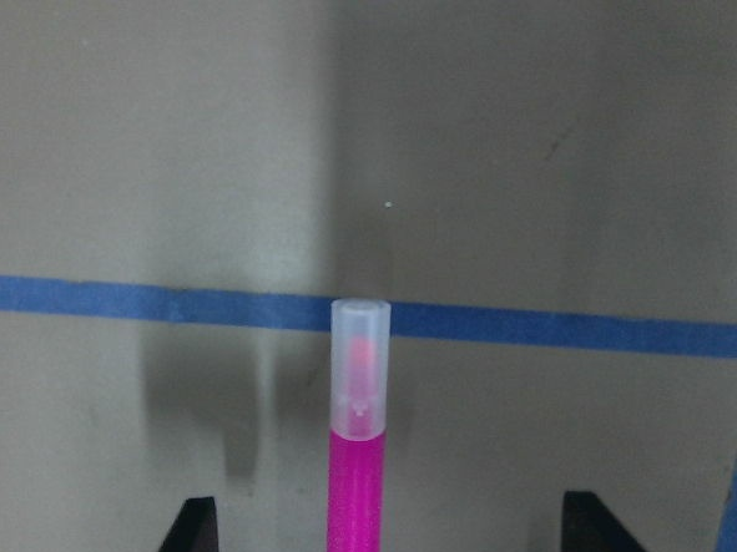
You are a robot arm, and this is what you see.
Query: how far to the pen at (361,320) from gripper tips in each direction
A. 1 cm to the left, 5 cm down, 0 cm back
B. 1 cm to the left, 5 cm up, 0 cm back
Result: B
